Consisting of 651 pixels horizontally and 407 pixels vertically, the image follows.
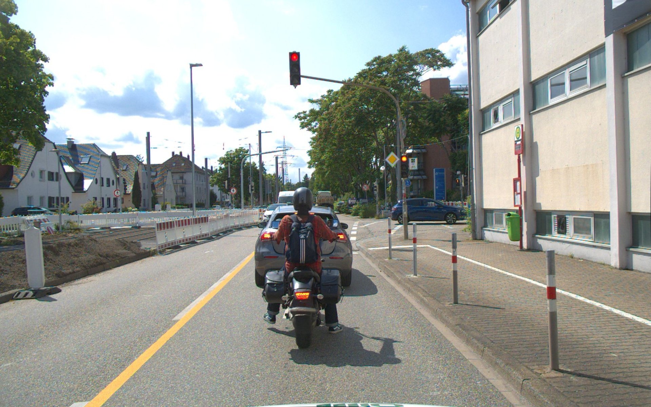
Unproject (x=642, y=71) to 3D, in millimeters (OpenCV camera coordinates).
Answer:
(5555, -2180, 9747)

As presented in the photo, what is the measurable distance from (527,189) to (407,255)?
365 centimetres

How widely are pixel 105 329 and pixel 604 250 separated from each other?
949 cm

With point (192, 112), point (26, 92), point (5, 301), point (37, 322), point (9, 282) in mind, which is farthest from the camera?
point (192, 112)

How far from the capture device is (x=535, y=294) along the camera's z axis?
8052 millimetres

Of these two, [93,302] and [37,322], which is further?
[93,302]

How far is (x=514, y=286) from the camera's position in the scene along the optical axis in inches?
350

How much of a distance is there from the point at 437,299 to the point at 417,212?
23.2 m

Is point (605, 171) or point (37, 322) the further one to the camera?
point (605, 171)

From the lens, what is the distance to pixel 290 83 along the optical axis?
19.5 metres

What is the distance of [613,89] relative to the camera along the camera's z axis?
34.3ft

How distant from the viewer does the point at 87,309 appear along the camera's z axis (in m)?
8.48

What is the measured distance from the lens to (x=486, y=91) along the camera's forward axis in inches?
715

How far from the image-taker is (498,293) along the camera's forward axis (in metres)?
8.28

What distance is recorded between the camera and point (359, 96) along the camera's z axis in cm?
5025

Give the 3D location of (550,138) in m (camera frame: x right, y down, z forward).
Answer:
(5.43, -1.45, 13.57)

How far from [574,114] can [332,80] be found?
32.4 ft

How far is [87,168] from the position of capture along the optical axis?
248 feet

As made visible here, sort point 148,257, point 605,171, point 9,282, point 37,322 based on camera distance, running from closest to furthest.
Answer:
point 37,322 < point 9,282 < point 605,171 < point 148,257

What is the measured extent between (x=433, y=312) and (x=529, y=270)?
412 cm

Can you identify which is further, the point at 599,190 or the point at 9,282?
the point at 599,190

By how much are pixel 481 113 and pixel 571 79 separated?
437 cm

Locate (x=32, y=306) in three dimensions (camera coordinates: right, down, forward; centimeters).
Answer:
(-494, 167, 905)
